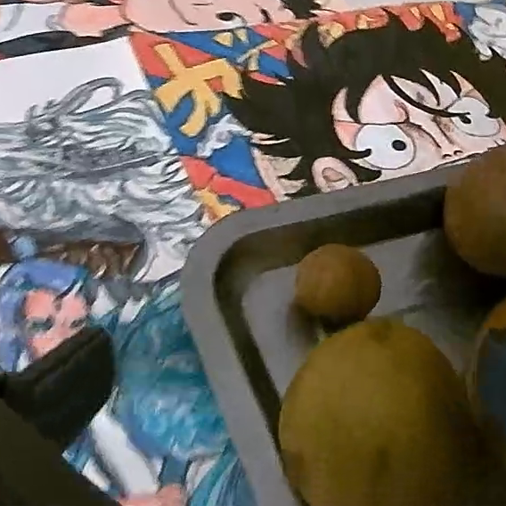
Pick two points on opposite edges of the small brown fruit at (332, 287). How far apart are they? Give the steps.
Real size: about 3.0 cm
Edges: (294, 287), (380, 287)
Apparent size = 380 - 294 = 86 px
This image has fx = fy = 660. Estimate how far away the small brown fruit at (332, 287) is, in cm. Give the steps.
Distance from the camera = focal length * real size / apparent size = 660 * 3.0 / 86 = 23.0 cm
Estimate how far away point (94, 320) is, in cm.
20.9
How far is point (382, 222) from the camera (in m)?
0.262
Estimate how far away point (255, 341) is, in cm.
22.0
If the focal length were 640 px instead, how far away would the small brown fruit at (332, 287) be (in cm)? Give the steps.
Distance from the camera = focal length * real size / apparent size = 640 * 3.0 / 86 = 22.3 cm
